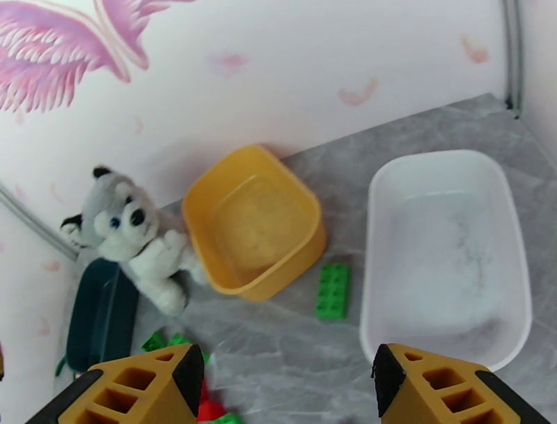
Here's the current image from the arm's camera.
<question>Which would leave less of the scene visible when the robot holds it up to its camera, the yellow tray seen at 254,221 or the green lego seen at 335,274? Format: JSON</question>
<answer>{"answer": "the yellow tray"}</answer>
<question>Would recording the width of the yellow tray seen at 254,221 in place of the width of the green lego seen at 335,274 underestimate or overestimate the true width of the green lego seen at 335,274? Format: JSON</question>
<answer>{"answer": "overestimate"}</answer>
